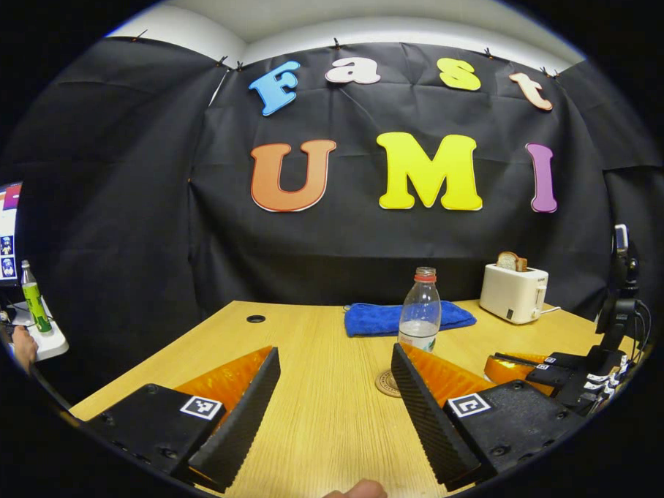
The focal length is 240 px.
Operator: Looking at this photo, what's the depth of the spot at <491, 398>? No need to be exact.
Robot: Around 0.06 m
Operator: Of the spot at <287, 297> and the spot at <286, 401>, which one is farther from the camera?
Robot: The spot at <287, 297>
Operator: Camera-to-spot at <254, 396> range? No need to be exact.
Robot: Around 0.09 m
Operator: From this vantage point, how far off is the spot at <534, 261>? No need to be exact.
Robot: Around 0.62 m
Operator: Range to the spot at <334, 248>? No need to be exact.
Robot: Around 0.69 m
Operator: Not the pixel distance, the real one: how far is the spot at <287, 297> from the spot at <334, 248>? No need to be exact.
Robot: Around 0.24 m
